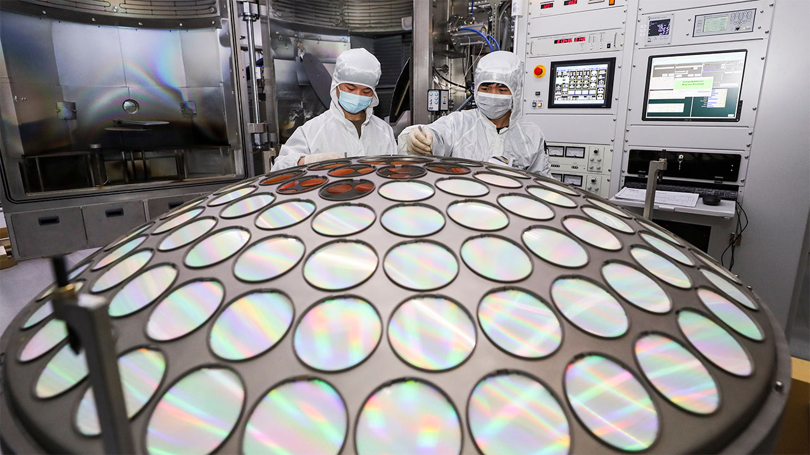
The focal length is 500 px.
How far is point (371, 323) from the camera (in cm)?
71.2
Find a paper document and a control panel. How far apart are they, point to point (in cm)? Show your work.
Paper document: pixel (660, 196), depth ≈ 207.9 cm
Control panel: pixel (576, 43), depth ≈ 226.3 cm
Difference in the image plane ≈ 77.2 cm
Depth difference = 226.3 - 207.9 = 18.4 cm
Distance = √(difference in the image plane² + depth difference²) = √(77.2² + 18.4²) = 79.4 cm
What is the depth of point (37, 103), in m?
2.44
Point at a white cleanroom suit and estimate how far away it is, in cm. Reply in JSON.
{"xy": [483, 130], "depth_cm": 197.8}
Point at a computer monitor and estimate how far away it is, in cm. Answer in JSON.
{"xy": [694, 86], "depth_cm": 205.1}
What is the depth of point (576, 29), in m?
2.25
